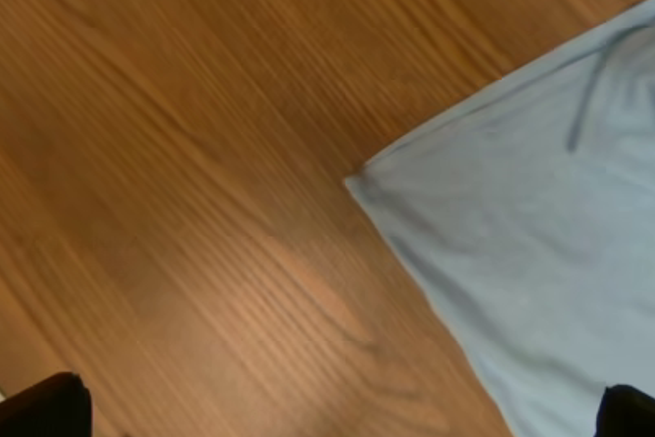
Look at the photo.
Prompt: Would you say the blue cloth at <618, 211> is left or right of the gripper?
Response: Right.

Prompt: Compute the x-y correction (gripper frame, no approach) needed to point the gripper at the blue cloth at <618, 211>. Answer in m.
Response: Right 0.143 metres, down 0.047 metres.

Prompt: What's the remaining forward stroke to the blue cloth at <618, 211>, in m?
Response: Approximately 0.181 metres.

